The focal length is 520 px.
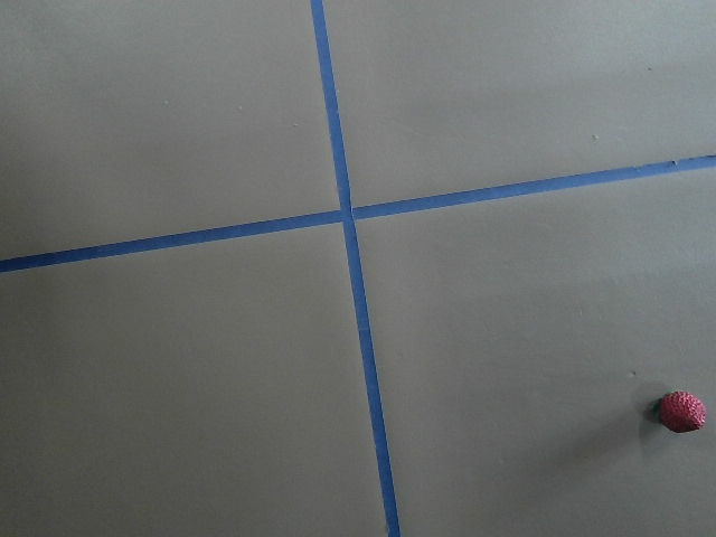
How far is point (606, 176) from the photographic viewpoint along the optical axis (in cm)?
41.5

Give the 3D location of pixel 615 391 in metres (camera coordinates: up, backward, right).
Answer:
(-0.094, -0.409, 0.203)

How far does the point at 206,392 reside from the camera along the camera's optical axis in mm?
415

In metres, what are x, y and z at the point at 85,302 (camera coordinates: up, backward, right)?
(-0.025, -0.419, -0.220)

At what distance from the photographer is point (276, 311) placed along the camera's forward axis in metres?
0.42

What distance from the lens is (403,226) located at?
41.6 cm

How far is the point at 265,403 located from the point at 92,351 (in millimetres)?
146

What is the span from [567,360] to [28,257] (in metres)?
0.44

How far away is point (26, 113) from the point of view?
425 mm

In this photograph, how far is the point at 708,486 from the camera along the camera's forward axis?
0.41m

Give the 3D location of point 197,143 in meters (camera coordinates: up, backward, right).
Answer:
(0.104, -0.421, -0.130)

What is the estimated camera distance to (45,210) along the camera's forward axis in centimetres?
42.2

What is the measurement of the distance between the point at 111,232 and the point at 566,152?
371mm

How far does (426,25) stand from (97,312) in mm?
353

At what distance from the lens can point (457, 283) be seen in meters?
0.41

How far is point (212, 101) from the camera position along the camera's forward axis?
0.42 metres

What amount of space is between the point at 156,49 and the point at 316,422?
0.33 m

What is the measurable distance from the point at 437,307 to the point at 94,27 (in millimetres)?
362
